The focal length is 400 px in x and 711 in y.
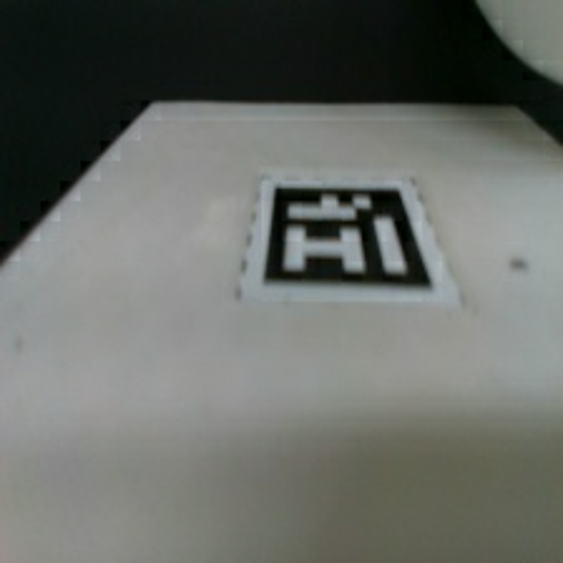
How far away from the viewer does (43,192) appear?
105mm

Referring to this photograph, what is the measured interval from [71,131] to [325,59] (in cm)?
6.5

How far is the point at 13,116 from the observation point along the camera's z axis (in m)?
0.10

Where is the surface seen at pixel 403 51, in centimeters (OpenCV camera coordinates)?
(2.8, -3.0, 9.5)

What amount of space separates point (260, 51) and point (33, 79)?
0.191 ft

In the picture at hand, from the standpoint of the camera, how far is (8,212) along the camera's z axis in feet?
0.35

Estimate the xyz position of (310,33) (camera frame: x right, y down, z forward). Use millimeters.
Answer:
(6, -33, 96)

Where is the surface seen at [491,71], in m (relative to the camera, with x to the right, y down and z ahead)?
(0.049, -0.027, 0.095)

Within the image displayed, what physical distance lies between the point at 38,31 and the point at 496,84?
0.370 feet

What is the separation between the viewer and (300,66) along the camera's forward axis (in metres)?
0.10

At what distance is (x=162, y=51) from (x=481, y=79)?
78 mm

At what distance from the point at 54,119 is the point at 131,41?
0.94 inches

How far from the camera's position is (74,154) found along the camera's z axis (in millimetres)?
103

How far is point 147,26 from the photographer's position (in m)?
0.10

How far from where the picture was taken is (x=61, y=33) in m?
0.10

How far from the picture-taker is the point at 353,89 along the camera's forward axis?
0.10 metres

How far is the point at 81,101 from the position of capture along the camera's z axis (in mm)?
101

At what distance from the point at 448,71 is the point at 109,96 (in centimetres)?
8.4
